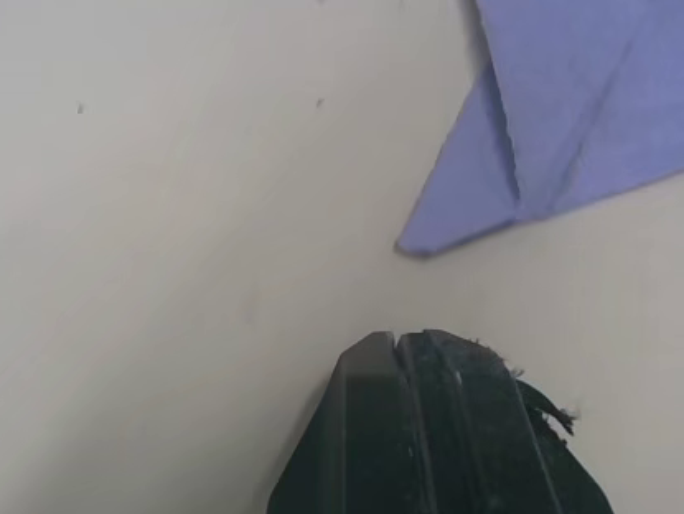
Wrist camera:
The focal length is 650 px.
1. Checking: how far is the spot at (x=91, y=439) from my camera right now?
9.0 cm.
2. Between the spot at (x=625, y=60) and the spot at (x=84, y=453), which is at greater depth?
The spot at (x=625, y=60).
3. For the spot at (x=355, y=414) and the spot at (x=440, y=73), whose distance to the camera is larger?
The spot at (x=440, y=73).
4. Guess how far the spot at (x=465, y=442) is from the lens.
6.3 cm.
5. the depth at the spot at (x=322, y=358)?
9.6 cm.
